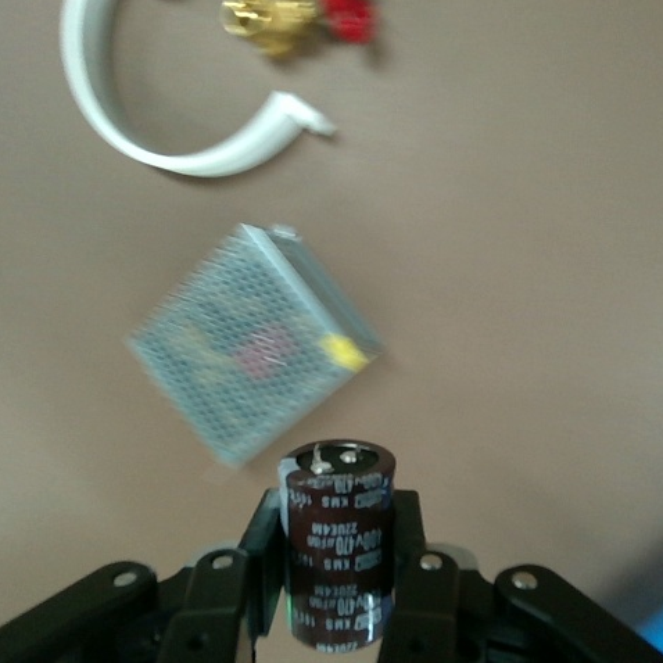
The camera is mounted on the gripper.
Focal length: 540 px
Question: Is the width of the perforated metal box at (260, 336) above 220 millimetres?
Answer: no

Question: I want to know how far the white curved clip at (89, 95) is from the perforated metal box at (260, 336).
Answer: 189 millimetres

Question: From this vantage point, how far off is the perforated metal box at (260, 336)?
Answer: 311 millimetres

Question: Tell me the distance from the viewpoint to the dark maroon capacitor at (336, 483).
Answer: 127 millimetres

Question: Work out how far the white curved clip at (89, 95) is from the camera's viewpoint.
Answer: 332 millimetres

